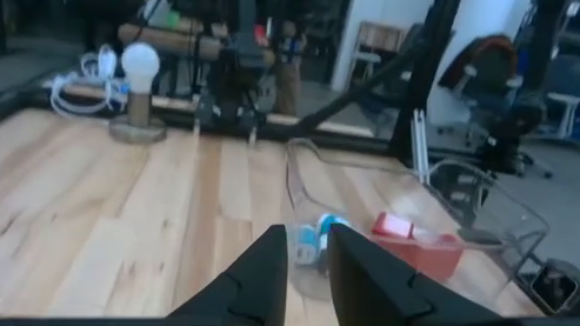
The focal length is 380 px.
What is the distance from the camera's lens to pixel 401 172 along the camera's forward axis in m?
0.757

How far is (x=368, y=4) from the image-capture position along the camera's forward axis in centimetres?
418.7

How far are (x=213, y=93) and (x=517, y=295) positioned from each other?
582 millimetres

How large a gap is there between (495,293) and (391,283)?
0.451 metres

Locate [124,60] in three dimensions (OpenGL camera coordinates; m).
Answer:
(-0.272, 0.167, -0.615)

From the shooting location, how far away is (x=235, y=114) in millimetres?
749

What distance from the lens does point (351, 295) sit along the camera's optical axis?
0.083 metres

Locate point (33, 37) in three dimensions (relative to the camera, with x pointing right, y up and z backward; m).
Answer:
(-2.935, 1.440, -4.248)

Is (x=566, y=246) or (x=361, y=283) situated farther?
(x=566, y=246)

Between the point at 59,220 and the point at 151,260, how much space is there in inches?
4.78

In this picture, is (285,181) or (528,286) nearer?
(528,286)

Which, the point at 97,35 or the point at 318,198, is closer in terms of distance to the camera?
the point at 318,198

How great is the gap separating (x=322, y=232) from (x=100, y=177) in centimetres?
31.1

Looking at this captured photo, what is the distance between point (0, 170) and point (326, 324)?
0.448m

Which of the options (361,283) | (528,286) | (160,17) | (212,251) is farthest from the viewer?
(160,17)

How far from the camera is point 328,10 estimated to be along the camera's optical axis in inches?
77.28

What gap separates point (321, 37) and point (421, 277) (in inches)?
77.01

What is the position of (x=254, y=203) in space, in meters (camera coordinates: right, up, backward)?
(-0.050, -0.056, -0.527)

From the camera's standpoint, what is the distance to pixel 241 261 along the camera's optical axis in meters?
0.078

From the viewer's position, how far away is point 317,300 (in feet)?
1.225

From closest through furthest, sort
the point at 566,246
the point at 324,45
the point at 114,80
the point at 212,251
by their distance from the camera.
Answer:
the point at 212,251 < the point at 114,80 < the point at 324,45 < the point at 566,246

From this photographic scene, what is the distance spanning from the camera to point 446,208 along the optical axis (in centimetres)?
63.3

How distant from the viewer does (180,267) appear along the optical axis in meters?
0.377
